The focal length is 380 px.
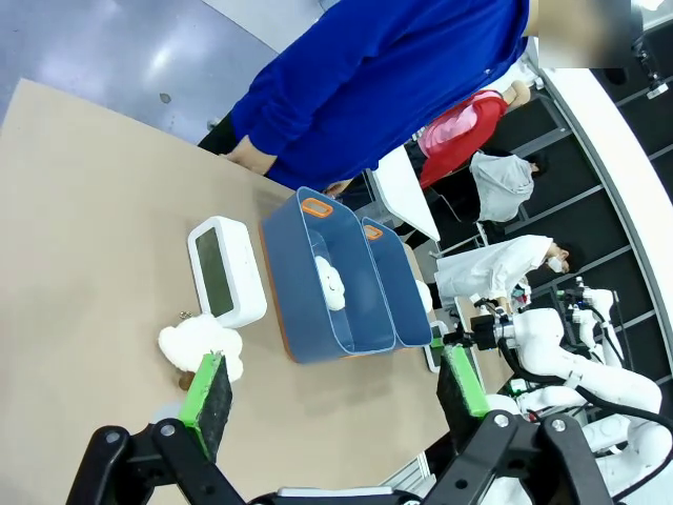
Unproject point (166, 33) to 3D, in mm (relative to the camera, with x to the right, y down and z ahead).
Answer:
(-1002, -1330, 1826)

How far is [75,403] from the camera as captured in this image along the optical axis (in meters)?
0.279

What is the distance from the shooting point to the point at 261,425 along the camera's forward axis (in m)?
0.460

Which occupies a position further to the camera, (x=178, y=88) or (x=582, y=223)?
(x=582, y=223)

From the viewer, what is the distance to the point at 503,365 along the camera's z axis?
7.827 ft

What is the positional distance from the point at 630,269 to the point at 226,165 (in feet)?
15.672

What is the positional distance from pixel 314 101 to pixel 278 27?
110.40 inches

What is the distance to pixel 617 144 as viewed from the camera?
3.457 m

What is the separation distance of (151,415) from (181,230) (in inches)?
9.63

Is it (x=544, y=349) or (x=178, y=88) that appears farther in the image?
(x=178, y=88)

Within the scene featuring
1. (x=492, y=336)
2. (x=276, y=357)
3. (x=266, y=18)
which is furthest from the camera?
(x=266, y=18)

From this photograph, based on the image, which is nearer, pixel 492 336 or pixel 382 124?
pixel 382 124

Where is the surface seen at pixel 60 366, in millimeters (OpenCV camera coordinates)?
(-259, 102, 282)

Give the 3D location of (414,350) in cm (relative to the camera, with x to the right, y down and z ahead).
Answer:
(20.5, 24.1, 96.2)

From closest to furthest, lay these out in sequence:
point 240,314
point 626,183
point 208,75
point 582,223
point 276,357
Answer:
point 240,314 < point 276,357 < point 208,75 < point 626,183 < point 582,223

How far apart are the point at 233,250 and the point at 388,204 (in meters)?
0.986

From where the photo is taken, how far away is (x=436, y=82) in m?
0.596

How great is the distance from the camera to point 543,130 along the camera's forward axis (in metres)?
4.157

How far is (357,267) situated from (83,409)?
0.544 metres

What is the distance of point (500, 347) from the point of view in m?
0.914

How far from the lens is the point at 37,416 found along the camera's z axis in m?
0.241

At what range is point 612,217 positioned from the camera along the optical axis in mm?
3726

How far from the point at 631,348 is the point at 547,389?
296.6 centimetres
